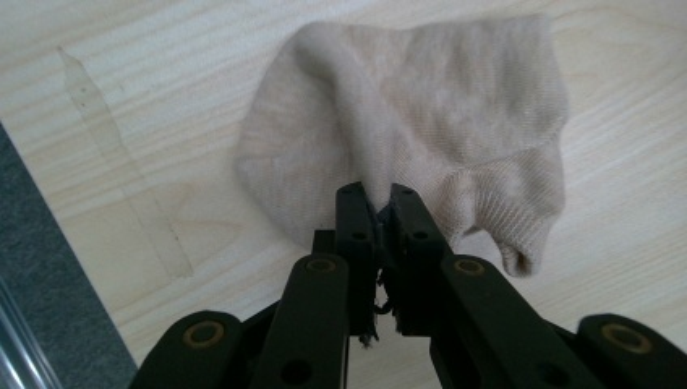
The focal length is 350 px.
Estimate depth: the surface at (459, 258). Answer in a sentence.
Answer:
Its depth is about 77 mm.
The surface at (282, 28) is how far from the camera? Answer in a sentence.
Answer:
It's about 127 mm away.
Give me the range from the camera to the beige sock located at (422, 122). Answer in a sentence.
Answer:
I'd say 110 mm.
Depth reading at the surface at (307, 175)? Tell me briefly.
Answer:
Maybe 113 mm.
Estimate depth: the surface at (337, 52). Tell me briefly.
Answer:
Roughly 104 mm from the viewpoint.
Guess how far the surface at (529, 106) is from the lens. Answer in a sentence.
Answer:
The surface at (529, 106) sits about 121 mm away.
